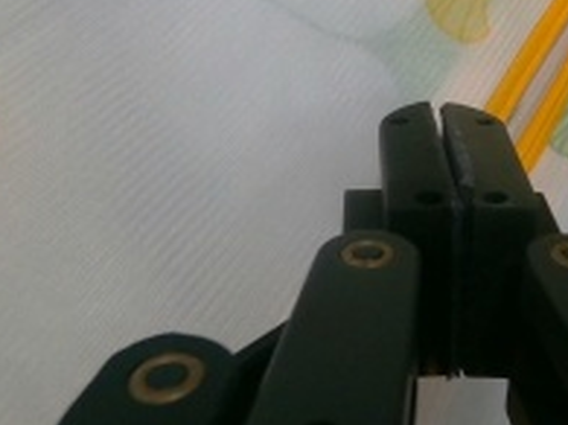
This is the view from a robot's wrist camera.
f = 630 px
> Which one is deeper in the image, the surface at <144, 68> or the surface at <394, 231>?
the surface at <144, 68>
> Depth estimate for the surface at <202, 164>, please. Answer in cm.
11.6 cm
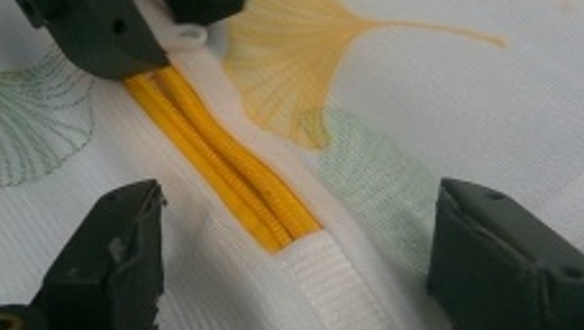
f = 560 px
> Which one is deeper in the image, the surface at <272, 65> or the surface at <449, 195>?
the surface at <272, 65>
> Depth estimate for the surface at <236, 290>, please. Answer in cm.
8.3 cm
